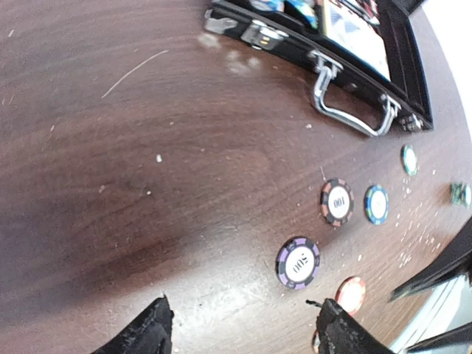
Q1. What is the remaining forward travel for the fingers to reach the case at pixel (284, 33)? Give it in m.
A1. 0.123 m forward.

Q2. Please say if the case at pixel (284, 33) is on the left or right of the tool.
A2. Right, judging by the image.

